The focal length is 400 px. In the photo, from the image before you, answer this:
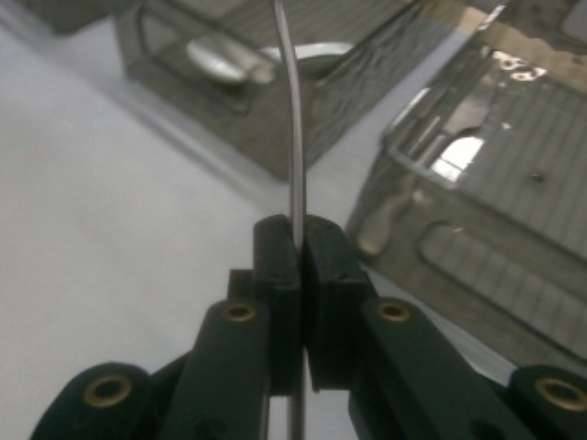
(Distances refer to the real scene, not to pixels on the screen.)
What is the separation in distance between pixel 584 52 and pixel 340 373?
360 millimetres

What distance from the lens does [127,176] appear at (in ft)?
0.73

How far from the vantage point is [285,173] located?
23.0 centimetres

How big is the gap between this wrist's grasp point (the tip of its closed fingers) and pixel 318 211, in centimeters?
12.1

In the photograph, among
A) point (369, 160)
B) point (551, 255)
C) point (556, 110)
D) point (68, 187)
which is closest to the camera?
point (551, 255)

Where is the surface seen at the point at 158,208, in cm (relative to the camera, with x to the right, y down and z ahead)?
(-7.5, -0.7, 21.5)

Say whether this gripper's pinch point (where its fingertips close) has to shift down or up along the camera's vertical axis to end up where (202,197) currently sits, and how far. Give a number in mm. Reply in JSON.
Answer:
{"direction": "up", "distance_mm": 20}

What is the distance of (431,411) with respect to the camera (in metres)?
0.05

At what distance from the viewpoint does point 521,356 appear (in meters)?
0.19

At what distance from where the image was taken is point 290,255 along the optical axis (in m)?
0.09

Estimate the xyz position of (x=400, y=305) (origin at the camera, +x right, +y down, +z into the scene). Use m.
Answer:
(0.019, 0.015, 0.073)

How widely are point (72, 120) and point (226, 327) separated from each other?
0.23 m

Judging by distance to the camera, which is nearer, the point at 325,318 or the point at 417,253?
the point at 325,318

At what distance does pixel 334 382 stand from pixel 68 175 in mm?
203

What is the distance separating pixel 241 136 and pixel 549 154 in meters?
0.21

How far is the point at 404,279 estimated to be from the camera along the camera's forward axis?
20.4 centimetres

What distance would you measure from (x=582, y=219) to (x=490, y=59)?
15.3cm

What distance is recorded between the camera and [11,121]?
23.1cm

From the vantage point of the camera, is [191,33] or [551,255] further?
[191,33]

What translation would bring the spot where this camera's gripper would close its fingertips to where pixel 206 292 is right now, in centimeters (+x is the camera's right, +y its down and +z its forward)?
(-4.2, 2.9, 8.1)

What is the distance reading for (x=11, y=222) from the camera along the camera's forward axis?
0.642 ft

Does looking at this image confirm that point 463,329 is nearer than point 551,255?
No

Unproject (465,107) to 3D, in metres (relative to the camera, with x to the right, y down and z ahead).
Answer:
(0.123, -0.082, 0.300)

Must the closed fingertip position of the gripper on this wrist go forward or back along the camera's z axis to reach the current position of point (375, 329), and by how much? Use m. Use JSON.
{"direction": "back", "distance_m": 0.047}

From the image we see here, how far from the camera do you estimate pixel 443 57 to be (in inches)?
13.32

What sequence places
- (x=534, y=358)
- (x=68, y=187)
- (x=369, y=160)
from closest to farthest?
(x=534, y=358), (x=68, y=187), (x=369, y=160)

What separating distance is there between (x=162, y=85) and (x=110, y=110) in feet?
0.12
